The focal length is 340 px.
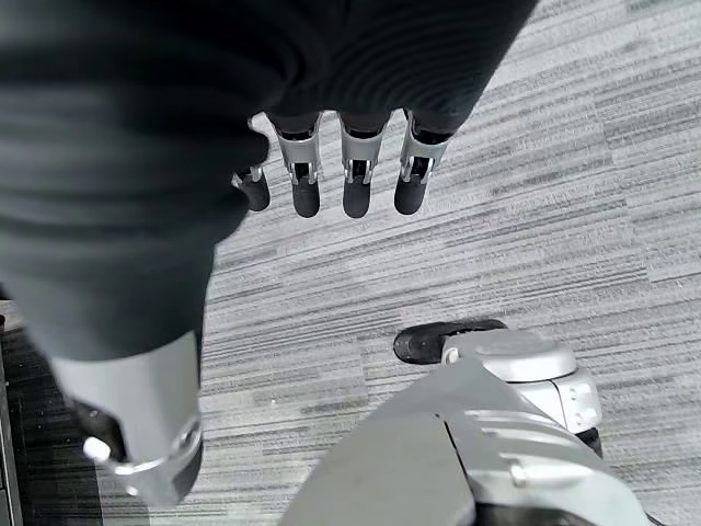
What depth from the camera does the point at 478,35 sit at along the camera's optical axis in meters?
0.07

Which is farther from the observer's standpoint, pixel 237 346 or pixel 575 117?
pixel 237 346

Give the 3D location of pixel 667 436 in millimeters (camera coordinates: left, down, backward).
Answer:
(-475, 222, -482)

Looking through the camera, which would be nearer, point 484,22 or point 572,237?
point 484,22

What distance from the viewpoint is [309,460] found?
0.65 m

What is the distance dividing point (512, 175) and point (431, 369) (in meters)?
0.34

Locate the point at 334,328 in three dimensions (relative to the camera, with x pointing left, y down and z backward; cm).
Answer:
(-0.4, 9.1, -64.3)

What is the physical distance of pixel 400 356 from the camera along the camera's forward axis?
0.59m

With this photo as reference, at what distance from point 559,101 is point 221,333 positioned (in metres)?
0.73

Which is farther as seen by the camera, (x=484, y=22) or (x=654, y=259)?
(x=654, y=259)

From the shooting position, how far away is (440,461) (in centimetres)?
11.8

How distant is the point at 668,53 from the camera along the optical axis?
49.2 cm

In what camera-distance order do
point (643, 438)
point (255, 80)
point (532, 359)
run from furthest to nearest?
point (643, 438), point (532, 359), point (255, 80)

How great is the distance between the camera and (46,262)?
4.8 centimetres

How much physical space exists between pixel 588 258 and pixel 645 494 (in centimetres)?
35.0

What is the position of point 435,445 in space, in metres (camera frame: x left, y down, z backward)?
(-0.038, 0.061, -0.127)

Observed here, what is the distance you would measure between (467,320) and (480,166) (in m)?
0.26

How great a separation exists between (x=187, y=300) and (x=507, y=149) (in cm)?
61.7

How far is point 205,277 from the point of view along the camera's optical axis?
7.5 centimetres

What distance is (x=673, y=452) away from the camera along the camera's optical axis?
480 mm

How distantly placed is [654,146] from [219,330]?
0.80 metres

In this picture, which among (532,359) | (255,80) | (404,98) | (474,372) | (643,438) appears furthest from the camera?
(643,438)

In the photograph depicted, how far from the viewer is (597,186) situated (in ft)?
1.70
